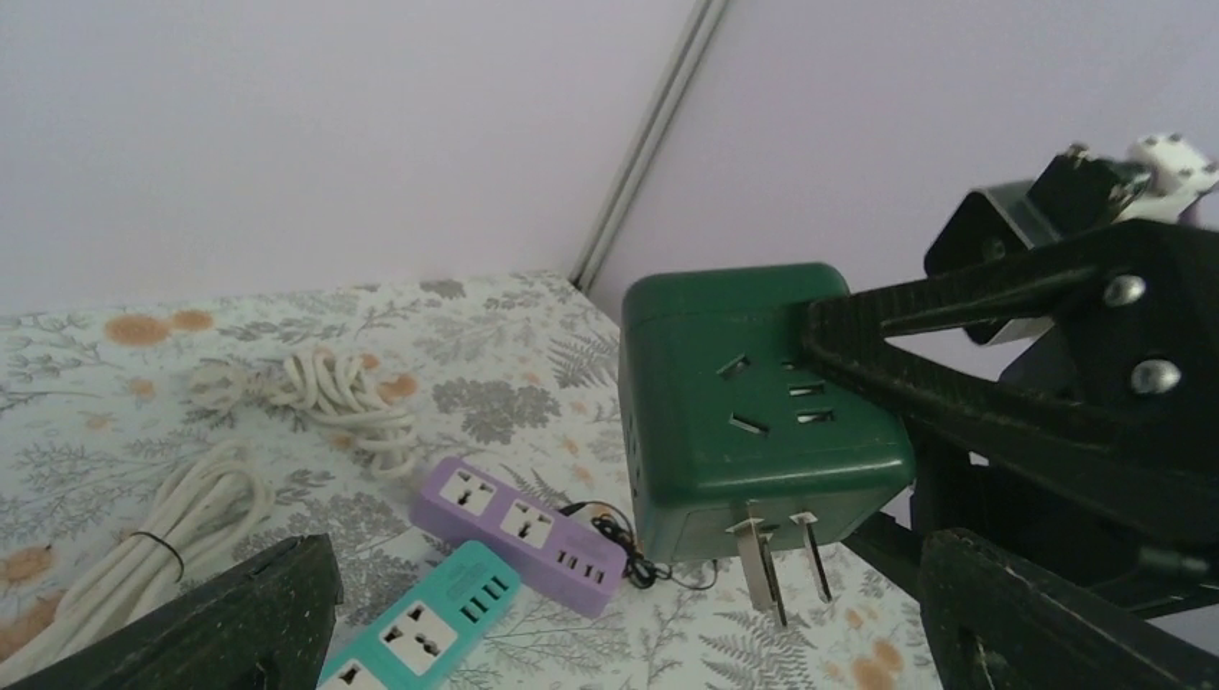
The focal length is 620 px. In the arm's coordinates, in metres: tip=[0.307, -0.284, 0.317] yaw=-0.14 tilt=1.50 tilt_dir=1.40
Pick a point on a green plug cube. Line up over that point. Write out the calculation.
Green plug cube: at (748, 403)
Going straight down, the gripper lands: below the picture
Gap right in the picture ≈ 0.024 m
Gap up in the picture ≈ 0.045 m
Picture right, in the arm's axes = (cos(yaw), sin(yaw)) = (cos(-0.14), sin(-0.14)) = (0.990, -0.140)
Picture up, in the arm's axes = (-sin(yaw), cos(yaw)) = (0.140, 0.990)
Move = gap right × picture right + gap up × picture up = 0.024 × (0.990, -0.140) + 0.045 × (0.140, 0.990) = (0.030, 0.041) m
Target = tip + move = (0.307, -0.284) + (0.030, 0.041) = (0.337, -0.243) m
Length of the move = √(0.030² + 0.041²) = 0.051 m
Lined up before the move (within 0.02 m)? 0.051 ≥ 0.02, so no
